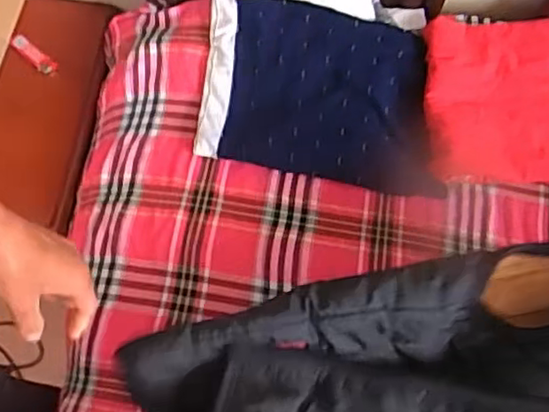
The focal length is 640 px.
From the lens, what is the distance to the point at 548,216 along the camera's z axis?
0.757 meters

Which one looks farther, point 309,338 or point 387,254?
point 387,254

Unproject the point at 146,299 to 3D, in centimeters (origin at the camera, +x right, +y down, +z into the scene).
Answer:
(-14.0, 10.3, 69.8)

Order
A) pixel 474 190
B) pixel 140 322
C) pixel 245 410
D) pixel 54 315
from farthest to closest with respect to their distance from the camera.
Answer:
pixel 54 315 > pixel 474 190 > pixel 140 322 > pixel 245 410

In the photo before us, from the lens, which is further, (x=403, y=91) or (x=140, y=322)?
(x=403, y=91)

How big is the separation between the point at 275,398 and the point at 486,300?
0.222 m

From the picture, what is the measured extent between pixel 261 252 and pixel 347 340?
0.536ft

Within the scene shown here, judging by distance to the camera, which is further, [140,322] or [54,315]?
[54,315]

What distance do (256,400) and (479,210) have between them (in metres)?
0.363

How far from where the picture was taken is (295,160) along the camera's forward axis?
2.454ft

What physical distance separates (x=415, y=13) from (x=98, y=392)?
574 millimetres

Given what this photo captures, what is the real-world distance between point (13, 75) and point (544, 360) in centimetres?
75.7

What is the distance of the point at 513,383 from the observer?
22.29 inches

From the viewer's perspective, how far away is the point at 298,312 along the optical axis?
597 mm

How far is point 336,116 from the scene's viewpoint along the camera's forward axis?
2.468 ft

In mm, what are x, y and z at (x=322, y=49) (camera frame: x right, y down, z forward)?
(59, -190, 771)

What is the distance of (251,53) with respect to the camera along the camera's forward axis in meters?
0.766

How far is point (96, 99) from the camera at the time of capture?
2.894 feet

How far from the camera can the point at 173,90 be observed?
2.619 ft

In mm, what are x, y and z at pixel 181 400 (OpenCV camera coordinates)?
(-90, 189, 619)

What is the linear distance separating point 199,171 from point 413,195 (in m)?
0.253

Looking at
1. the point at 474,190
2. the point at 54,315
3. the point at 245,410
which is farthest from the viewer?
the point at 54,315

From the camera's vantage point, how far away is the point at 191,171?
75.2 centimetres
